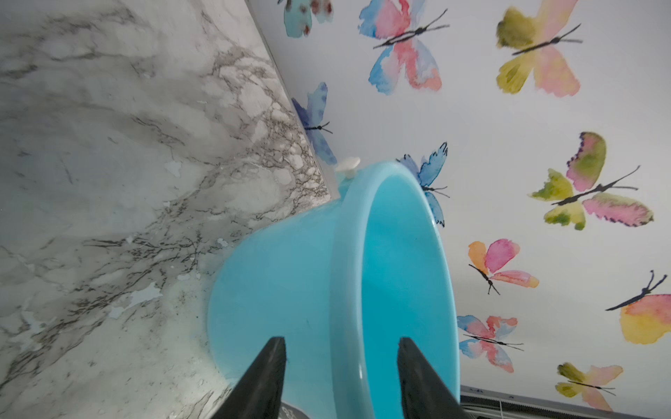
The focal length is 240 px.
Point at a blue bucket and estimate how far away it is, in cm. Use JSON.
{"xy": [336, 280], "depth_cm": 10.7}
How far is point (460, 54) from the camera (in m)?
0.32
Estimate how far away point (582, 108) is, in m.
0.29
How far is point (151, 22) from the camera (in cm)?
21.7
